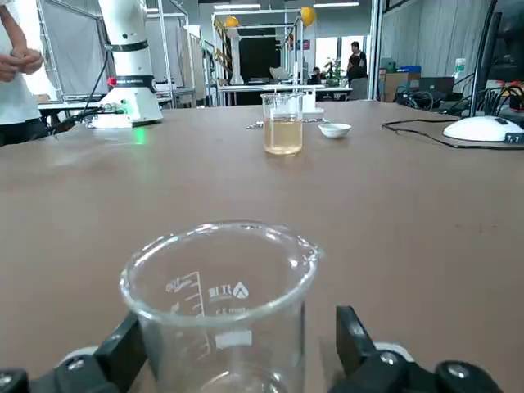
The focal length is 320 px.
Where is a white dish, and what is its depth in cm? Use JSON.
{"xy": [332, 130], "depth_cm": 65.7}
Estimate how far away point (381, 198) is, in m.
0.343
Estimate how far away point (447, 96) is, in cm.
128.4
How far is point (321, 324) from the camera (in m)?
0.170
